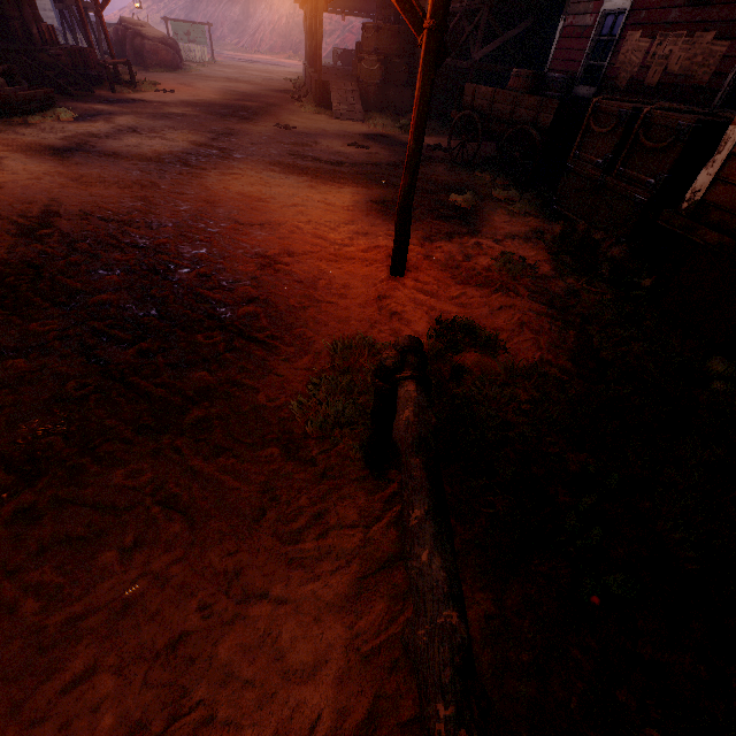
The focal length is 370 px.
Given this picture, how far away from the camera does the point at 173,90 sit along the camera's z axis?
577 inches

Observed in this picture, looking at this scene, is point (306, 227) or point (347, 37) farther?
point (347, 37)

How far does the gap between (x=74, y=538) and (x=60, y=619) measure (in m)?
0.39

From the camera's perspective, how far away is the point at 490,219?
6496 millimetres

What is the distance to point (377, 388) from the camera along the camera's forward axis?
190 centimetres

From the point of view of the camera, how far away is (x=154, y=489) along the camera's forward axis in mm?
2189

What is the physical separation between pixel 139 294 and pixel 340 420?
104 inches

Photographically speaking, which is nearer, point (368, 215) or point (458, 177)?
point (368, 215)

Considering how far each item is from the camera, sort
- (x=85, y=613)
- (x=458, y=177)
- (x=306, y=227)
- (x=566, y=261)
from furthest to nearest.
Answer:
(x=458, y=177) > (x=306, y=227) > (x=566, y=261) > (x=85, y=613)

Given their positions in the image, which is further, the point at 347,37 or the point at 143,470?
the point at 347,37

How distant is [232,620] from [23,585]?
1.02 m

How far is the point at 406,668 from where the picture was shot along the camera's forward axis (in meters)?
1.66

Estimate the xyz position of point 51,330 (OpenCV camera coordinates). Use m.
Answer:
(-2.74, -0.32, 3.18)

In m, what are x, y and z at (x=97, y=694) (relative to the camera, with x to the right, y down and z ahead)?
(-1.10, 1.33, 1.50)

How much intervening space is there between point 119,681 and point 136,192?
21.5 feet

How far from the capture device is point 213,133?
379 inches

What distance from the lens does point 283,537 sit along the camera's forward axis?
2.05 meters

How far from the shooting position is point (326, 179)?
7.41 m

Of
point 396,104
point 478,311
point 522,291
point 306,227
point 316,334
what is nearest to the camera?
point 316,334

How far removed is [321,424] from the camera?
8.79ft

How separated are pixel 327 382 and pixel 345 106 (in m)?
14.4

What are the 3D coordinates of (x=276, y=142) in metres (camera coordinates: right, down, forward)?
(-2.38, -5.89, 9.59)

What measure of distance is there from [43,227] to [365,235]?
4.15 m
